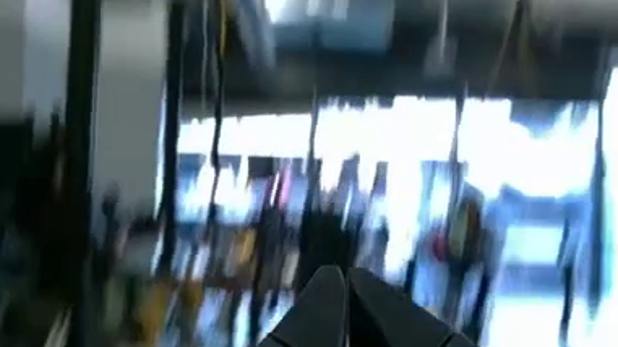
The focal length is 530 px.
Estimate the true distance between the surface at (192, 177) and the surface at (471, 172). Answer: Roughly 1.75 m.
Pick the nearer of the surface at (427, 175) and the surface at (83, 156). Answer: the surface at (83, 156)
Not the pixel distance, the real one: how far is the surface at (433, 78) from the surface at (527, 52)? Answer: approx 0.64 m
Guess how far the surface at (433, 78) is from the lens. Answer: Somewhere near 3.48 m.
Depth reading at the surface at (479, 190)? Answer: The camera is 3.43 m from the surface at (479, 190).
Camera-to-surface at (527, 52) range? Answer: I'd say 3.50 m.
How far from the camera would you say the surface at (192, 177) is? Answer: 3.10 m, roughly.
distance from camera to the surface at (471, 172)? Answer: Estimated at 3.44 m.
